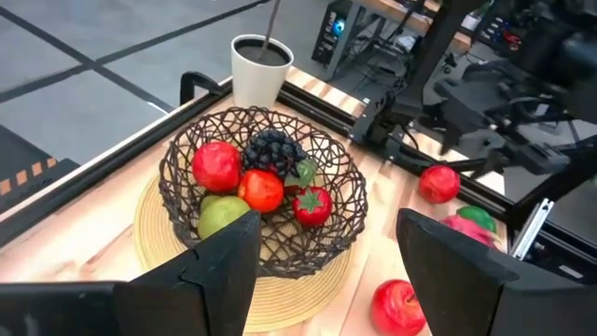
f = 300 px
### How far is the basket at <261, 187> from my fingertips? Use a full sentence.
The distance separating the basket from the fingertips is 37.3 centimetres.

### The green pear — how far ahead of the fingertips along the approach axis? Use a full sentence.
The forward offset of the green pear from the gripper's fingertips along the tool axis is 27.8 centimetres.

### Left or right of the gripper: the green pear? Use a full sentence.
Relative to the end effector, the green pear falls on the left.

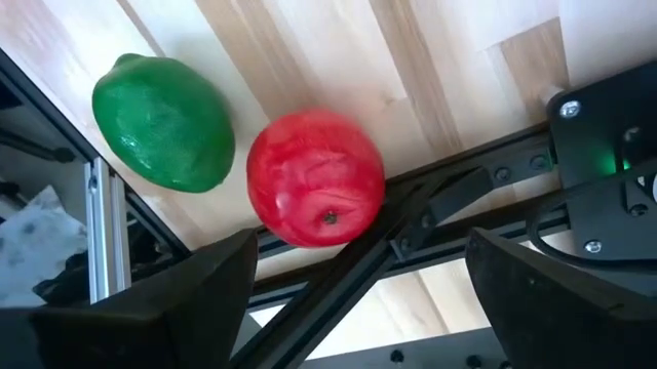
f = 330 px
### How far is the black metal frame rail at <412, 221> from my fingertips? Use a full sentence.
The distance separating the black metal frame rail at <412, 221> from the fingertips is 9.2 centimetres.

